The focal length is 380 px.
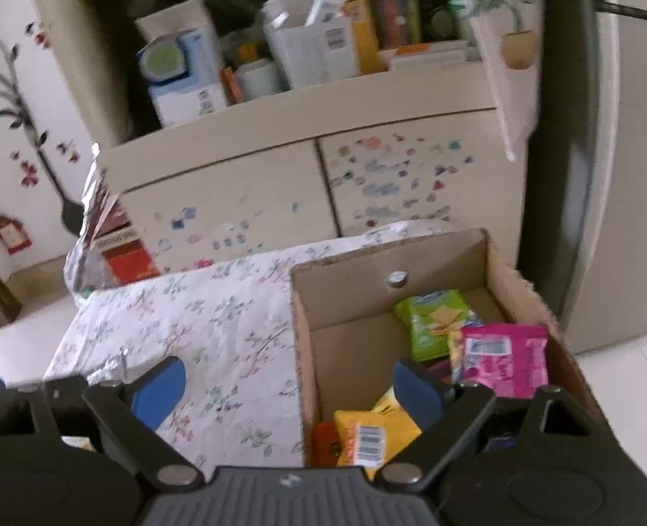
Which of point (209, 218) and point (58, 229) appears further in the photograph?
point (58, 229)

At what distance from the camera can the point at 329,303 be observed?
1.176ft

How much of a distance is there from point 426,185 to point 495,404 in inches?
15.96

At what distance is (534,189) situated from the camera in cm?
56.2

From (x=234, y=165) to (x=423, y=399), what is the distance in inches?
15.05

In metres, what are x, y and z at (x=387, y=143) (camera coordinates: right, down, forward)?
(0.075, -0.137, 0.421)

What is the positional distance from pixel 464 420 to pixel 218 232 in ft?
1.479

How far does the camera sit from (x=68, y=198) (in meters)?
0.942

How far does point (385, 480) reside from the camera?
0.055 meters

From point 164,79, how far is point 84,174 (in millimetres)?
722

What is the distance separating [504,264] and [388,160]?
0.624ft

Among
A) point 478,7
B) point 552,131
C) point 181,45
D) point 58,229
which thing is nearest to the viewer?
point 478,7

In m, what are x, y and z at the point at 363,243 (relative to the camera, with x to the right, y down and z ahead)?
(0.049, -0.024, 0.471)

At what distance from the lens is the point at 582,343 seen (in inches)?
20.95

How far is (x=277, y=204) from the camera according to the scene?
463mm

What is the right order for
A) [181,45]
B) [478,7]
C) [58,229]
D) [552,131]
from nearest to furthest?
[478,7]
[181,45]
[552,131]
[58,229]

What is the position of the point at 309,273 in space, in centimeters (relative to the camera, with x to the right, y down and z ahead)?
(-1.2, 0.9, 33.9)

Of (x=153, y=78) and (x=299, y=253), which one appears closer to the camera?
(x=153, y=78)

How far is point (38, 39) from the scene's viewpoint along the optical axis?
2.117 feet

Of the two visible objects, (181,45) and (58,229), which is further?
(58,229)

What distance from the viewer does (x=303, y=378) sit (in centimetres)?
26.8

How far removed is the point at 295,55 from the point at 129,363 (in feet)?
1.295

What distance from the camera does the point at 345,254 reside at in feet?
1.119
